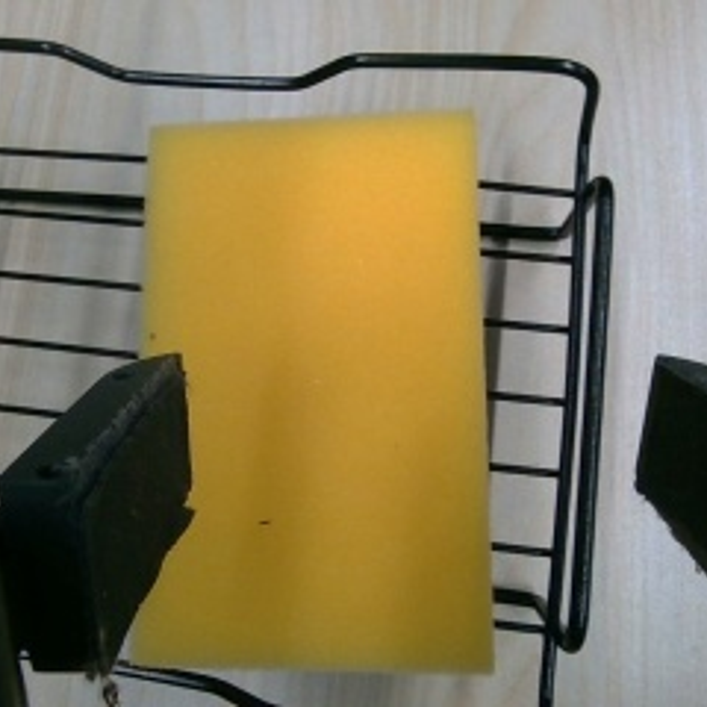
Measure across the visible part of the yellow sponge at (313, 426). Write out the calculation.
Real size ≈ 10.9 cm
Edge pixels: (313, 122), (313, 667)
Size in pixels = 667 - 122 = 545 px
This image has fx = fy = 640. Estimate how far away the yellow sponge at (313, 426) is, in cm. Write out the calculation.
Distance = focal length · real size / size in pixels = 640 · 10.9 / 545 = 12.8 cm
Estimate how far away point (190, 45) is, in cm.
21.1
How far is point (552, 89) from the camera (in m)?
0.200
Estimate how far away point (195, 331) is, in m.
0.131
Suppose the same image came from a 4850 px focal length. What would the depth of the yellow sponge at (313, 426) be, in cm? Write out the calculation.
Distance = focal length · real size / size in pixels = 4850 · 10.9 / 545 = 97.0 cm
